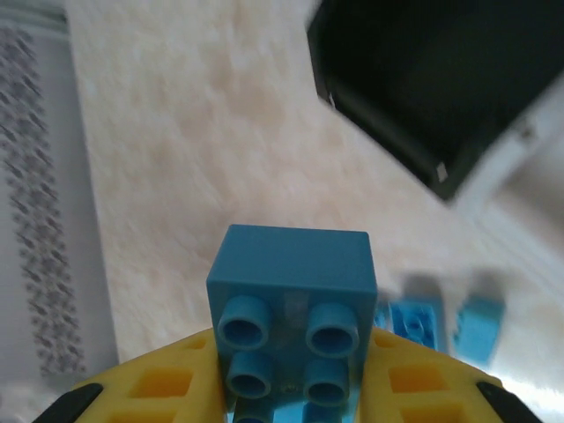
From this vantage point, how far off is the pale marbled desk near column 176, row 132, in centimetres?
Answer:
Around 41.8 cm.
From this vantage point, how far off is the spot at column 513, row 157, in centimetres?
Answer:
Around 14.4 cm.
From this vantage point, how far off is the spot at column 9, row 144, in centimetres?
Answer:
Around 56.1 cm.
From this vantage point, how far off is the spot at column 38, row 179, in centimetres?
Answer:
Around 59.1 cm.
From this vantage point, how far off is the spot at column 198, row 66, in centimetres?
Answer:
Around 37.6 cm.
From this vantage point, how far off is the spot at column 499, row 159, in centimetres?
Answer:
Around 14.7 cm.
